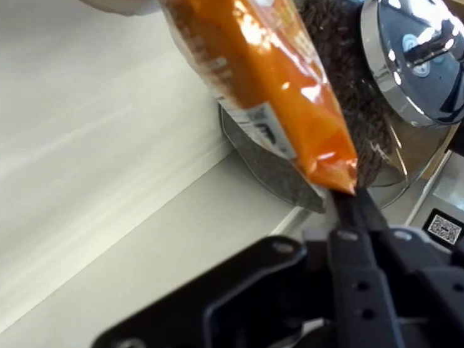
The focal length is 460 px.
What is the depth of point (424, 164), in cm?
39.4
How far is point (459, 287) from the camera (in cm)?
9.7
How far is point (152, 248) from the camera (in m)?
0.424
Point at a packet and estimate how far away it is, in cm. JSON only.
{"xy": [261, 67], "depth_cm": 13.2}
